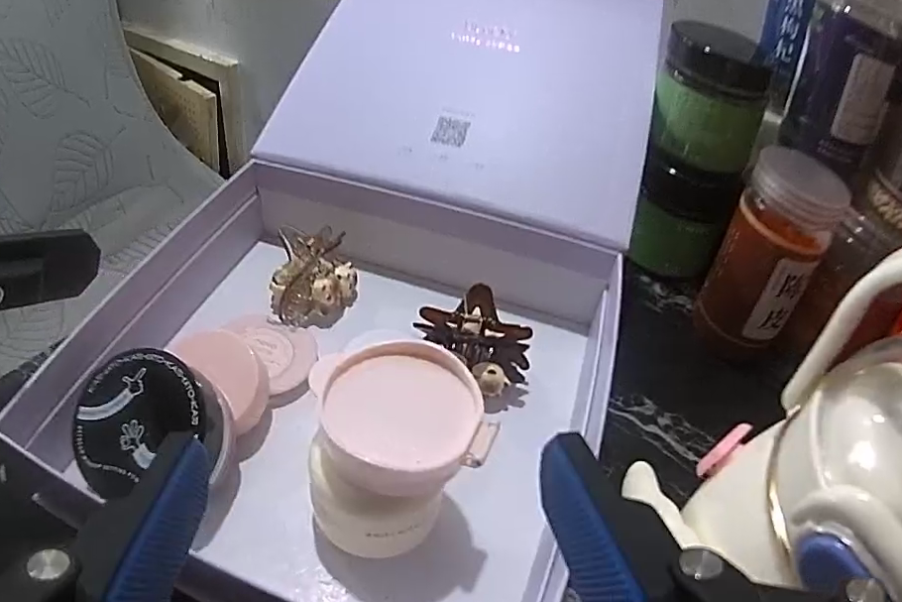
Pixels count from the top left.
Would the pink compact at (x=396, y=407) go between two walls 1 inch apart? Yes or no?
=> no
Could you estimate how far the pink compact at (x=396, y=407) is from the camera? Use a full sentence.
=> The distance between the lens and the pink compact at (x=396, y=407) is 0.210 metres.
